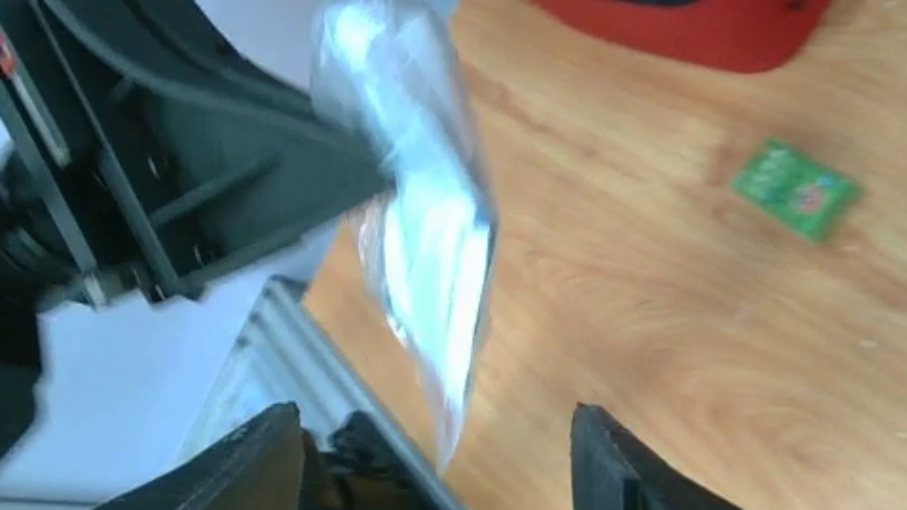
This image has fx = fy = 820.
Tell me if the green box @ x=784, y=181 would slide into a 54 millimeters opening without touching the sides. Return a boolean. True
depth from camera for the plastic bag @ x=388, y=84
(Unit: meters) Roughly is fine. 0.20 meters.
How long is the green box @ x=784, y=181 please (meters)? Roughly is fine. 0.06 meters.
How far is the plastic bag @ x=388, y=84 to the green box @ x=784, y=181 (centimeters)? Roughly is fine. 30 centimeters.
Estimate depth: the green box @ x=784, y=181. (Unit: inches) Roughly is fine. 17 inches.
